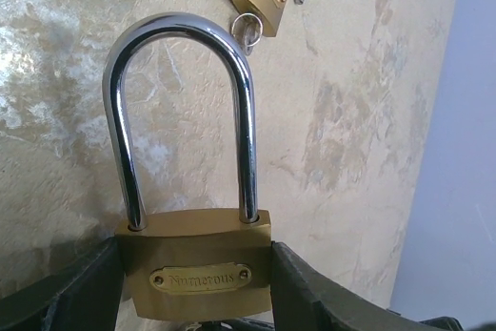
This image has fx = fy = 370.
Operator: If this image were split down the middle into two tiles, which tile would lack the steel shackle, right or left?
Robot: Right.
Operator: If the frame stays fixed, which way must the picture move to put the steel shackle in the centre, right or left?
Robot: Right.
